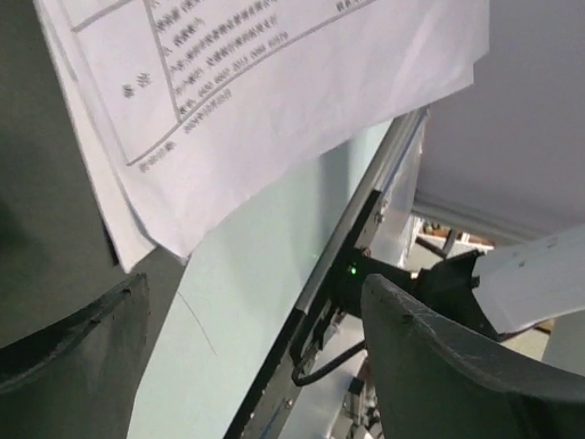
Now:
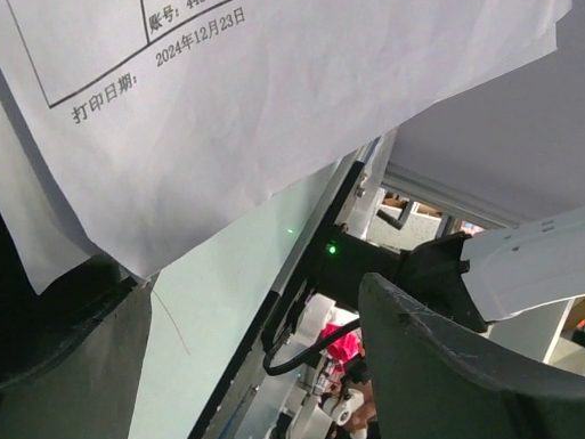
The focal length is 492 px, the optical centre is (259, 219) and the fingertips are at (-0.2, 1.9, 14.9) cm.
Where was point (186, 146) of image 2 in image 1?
[200, 177]
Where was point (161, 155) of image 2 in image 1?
[187, 184]
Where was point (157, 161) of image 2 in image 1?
[185, 187]
